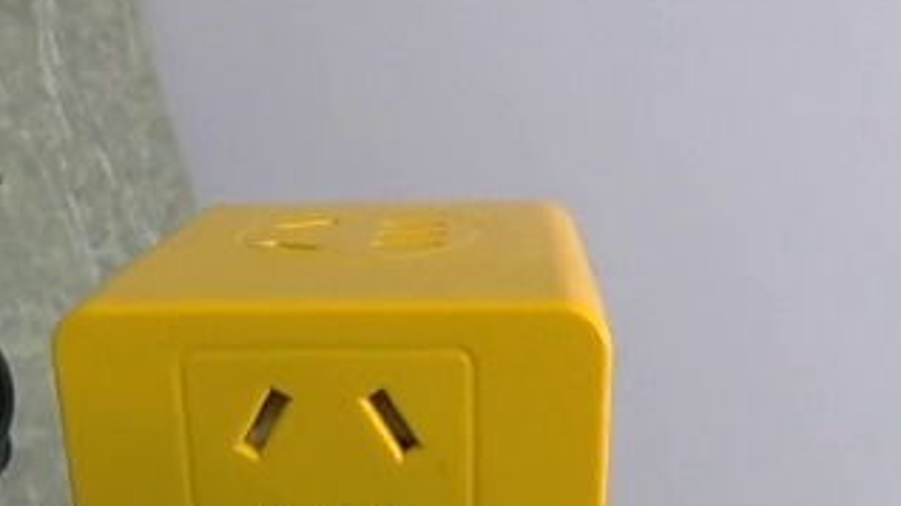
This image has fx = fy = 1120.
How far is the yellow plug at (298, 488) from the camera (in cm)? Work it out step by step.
Actual size ≈ 5.7 cm
Endpoints: (75, 488), (603, 488)
Size in pixels = 603 - 75 = 528 px
Distance from the camera = focal length · actual size / size in pixels = 1120 · 5.7 / 528 = 12.1 cm
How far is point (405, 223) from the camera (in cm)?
14.8
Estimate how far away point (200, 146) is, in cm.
79.0
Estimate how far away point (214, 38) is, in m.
0.785
